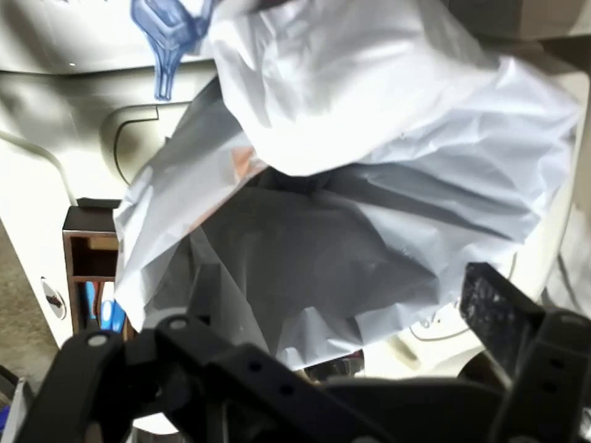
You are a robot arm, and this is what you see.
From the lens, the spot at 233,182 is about 248 millimetres away.
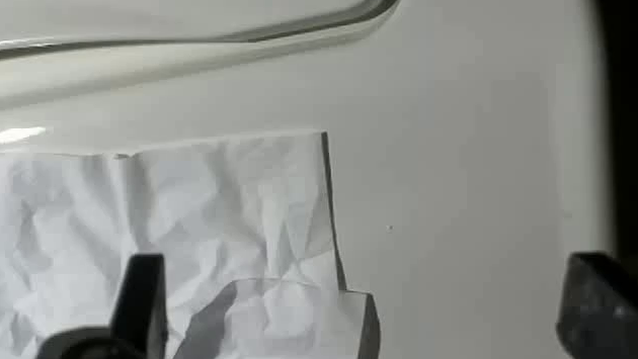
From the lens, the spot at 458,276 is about 368 millimetres away.
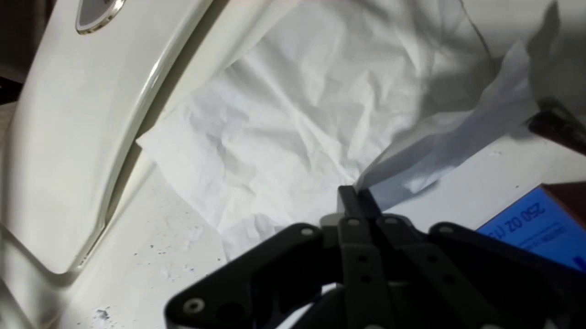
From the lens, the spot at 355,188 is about 163 millimetres away.
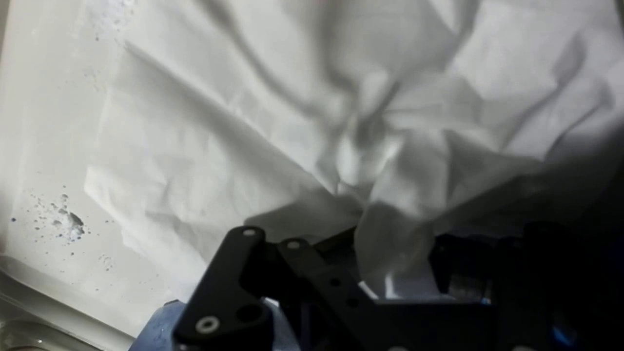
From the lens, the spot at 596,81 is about 102 millimetres away.
